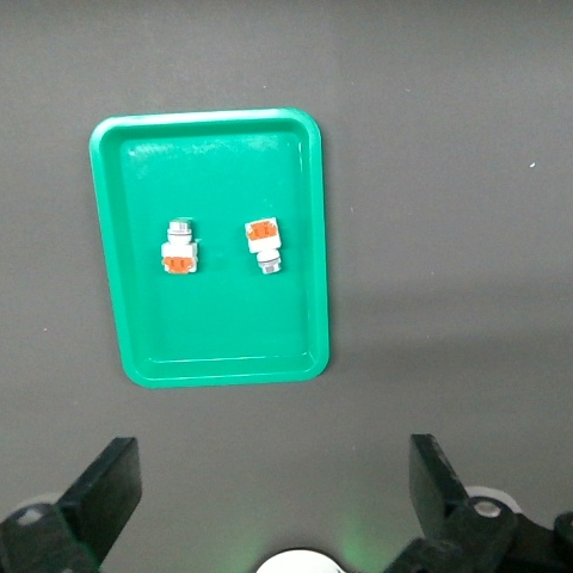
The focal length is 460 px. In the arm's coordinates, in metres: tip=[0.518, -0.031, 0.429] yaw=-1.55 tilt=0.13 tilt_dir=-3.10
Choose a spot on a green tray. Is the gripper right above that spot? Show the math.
Green tray: pixel (226, 322)
Spot straight below the gripper: (296, 268)
Gap right in the image: about -0.093 m
Gap up in the image: about -0.070 m
Image right, in the arm's axes = (cos(yaw), sin(yaw)) = (cos(-1.55), sin(-1.55)) = (0.021, -1.000)
Image up, in the arm's axes = (-sin(yaw), cos(yaw)) = (1.000, 0.021)
Move = gap right * image right + gap up * image up = -0.093 * (0.021, -1.000) + (-0.070) * (1.000, 0.021) = (-0.072, 0.092) m
Target = tip + move = (0.518, -0.031) + (-0.072, 0.092) = (0.446, 0.061) m
Distance to move = sqrt((-0.072)^2 + 0.092^2) = 0.117 m
Lined up (within 0.02 m)? 0.117 >= 0.02, so no
